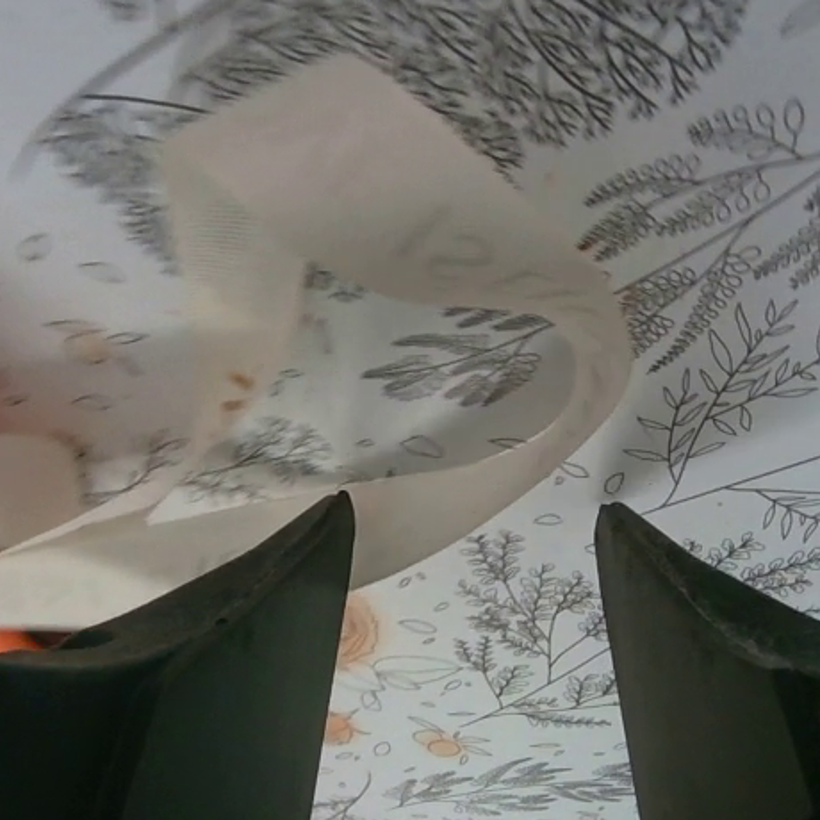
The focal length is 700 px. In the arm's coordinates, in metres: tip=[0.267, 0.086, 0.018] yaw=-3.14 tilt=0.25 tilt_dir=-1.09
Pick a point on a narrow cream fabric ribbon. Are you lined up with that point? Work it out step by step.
Narrow cream fabric ribbon: pixel (328, 170)
Where the gripper would land: (477, 494)
Offset right in the picture ≈ -0.023 m
Offset up in the picture ≈ 0.070 m
Picture right, in the arm's axes = (cos(yaw), sin(yaw)) = (cos(-3.14), sin(-3.14)) = (-1.000, -0.002)
Picture up, in the arm's axes = (-sin(yaw), cos(yaw)) = (0.002, -1.000)
Move = offset right · picture right + offset up · picture up = -0.023 · (-1.000, -0.002) + 0.070 · (0.002, -1.000) = (0.023, -0.070) m
Target = tip + move = (0.267, 0.086) + (0.023, -0.070) = (0.290, 0.016) m
Distance to move = √(0.023² + (-0.070)²) = 0.074 m
Lined up (within 0.02 m)? 0.074 ≥ 0.02, so no
